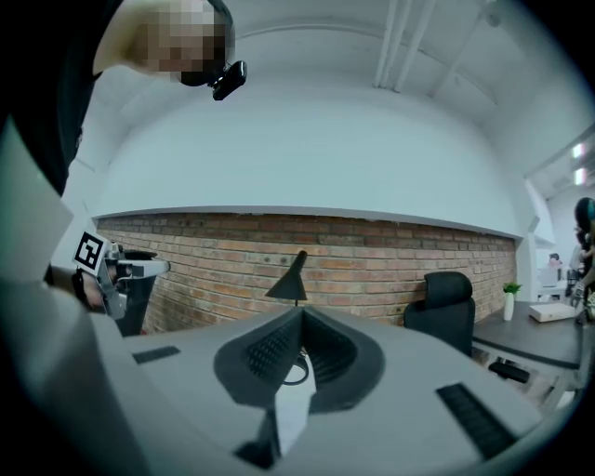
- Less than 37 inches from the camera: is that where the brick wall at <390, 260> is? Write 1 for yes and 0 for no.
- 1
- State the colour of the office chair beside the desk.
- The office chair is black.
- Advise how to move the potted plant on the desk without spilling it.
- Hold the pot and keep it upright.
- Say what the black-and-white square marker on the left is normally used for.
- Visual tracking by a camera.
